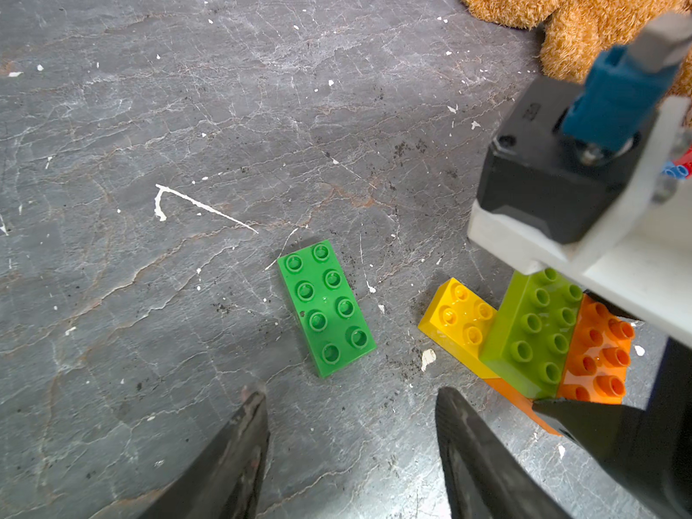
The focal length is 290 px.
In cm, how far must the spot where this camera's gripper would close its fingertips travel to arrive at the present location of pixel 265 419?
3.0

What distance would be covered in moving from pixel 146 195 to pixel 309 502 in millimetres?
184

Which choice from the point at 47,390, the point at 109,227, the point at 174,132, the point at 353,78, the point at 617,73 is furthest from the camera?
the point at 353,78

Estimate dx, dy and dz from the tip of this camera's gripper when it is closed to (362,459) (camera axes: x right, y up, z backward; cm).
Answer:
(0.5, -4.8, -5.4)

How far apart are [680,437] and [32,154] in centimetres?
31.9

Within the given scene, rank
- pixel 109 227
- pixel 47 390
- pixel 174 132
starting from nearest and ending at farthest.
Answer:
pixel 47 390, pixel 109 227, pixel 174 132

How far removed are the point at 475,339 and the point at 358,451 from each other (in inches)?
3.31

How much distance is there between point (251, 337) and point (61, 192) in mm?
139

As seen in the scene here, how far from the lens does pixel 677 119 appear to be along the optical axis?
0.08 metres

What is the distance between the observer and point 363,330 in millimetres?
151

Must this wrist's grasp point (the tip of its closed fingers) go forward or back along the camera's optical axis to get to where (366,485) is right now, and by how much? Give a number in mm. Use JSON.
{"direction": "forward", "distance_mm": 51}

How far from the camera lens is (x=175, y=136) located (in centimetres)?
20.1

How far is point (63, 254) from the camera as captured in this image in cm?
16.3

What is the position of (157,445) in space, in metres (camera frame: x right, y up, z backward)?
(-0.087, -0.080, -0.141)

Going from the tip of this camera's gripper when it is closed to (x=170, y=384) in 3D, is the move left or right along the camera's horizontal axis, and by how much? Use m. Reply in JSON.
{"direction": "left", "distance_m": 0.090}

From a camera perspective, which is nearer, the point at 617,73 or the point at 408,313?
the point at 617,73

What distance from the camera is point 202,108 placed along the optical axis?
0.21 meters

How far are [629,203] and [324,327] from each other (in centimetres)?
12.2

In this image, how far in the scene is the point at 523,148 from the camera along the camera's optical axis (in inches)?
3.30

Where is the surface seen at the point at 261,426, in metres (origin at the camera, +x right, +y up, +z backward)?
(-0.027, -0.049, -0.095)

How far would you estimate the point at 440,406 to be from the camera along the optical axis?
0.09 meters

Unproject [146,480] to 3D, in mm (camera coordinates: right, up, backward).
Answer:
(-88, -92, -136)

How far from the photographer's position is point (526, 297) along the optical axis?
0.16 m

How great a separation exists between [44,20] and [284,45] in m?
0.18

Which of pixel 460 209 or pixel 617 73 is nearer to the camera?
pixel 617 73

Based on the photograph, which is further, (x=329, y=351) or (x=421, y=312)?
(x=421, y=312)

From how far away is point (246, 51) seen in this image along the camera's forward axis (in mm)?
241
